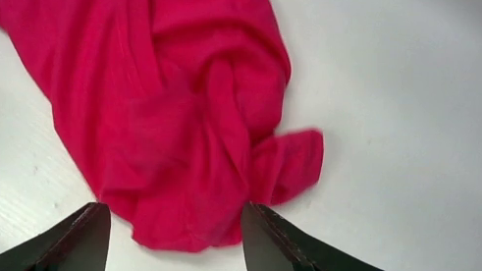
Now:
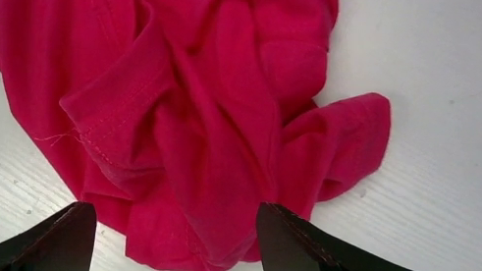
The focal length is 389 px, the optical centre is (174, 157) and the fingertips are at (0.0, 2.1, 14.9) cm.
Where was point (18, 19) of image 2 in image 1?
[69, 64]
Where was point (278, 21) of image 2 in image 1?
[249, 77]
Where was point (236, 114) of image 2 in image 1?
[218, 137]
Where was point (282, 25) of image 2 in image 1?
[252, 80]
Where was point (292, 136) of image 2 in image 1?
[257, 154]
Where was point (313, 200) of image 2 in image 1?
[268, 200]
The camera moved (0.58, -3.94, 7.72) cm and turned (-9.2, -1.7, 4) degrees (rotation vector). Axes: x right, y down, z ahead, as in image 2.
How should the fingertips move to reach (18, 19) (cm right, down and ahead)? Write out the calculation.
Same point in image 1: (69, 64)
Lens distortion: small
With the camera's turn undone = (69, 64) rotated by (9.2, 1.7, -4) degrees = (67, 4)
Parallax in x = 67 - 18 = 49 px
Pixels from centre = 67 - 174 = -107 px
Depth = (focal length · move right - pixels from centre · move ahead) / parallax = (389 · 0.58 - (-107) · 7.72) / 49 = (225.62 - (-826.04)) / 49 = 1051.66 / 49 = 21.5 cm
Right of the camera ≈ -8.7 cm
Down from the camera ≈ -7.7 cm
From the fingertips = (right, down, depth) - fingertips = (-8.7, -7.7, 21.5) - (0.0, 2.1, 14.9) = (-8.7, -9.8, 6.6) cm
If I closed now, would that point be between the fingertips? no
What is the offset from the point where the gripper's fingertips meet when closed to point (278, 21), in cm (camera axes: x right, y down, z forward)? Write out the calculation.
Same point in image 1: (249, 77)
Lens distortion: small
With the camera's turn undone = (249, 77) rotated by (9.2, 1.7, -4) degrees = (257, 3)
Parallax in x = 257 - 278 = -21 px
Pixels from centre = 257 - 174 = 83 px
Depth = (focal length · move right - pixels from centre · move ahead) / parallax = (389 · 0.58 - 83 · 7.72) / (-21) = (225.62 - 640.76) / (-21) = -415.14 / (-21) = 19.8 cm
Right of the camera = (x - centre x) · depth / focal length = (278 - 174) · 19.8 / 389 = 5.3 cm
Down from the camera = (y - centre y) · depth / focal length = (21 - 157) · 19.8 / 389 = -6.9 cm
From the fingertips = (right, down, depth) - fingertips = (5.3, -6.9, 19.8) - (0.0, 2.1, 14.9) = (5.3, -9.0, 4.9) cm
If I closed now, would that point be between the fingertips? no
